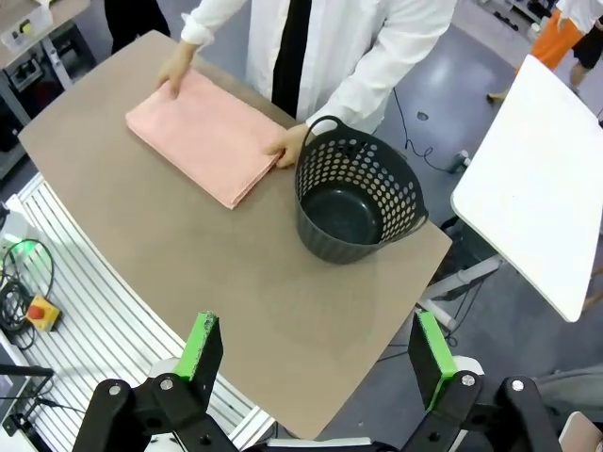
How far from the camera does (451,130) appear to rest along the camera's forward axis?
7.019 ft

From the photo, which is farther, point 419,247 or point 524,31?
point 524,31

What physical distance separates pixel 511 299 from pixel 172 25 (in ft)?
10.06

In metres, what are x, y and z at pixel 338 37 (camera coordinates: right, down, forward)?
(0.078, -0.424, 0.658)

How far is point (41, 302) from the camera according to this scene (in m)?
0.70

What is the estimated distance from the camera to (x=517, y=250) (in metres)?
0.85

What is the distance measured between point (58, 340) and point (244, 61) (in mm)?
2025

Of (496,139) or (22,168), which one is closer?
(496,139)

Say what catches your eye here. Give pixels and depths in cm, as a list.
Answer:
- towel [198, 136]: 80.8 cm

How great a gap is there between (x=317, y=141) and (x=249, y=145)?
9.63 inches

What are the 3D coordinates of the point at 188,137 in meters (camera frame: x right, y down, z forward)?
(-0.287, -0.236, 0.804)

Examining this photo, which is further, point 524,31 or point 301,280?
point 524,31

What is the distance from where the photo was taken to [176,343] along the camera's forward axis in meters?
0.78

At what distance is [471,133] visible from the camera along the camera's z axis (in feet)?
7.10

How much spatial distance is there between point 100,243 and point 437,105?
7.475ft

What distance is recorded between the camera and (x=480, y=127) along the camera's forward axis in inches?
86.82

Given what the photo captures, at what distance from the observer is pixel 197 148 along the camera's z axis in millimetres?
797

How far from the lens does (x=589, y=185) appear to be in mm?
1014
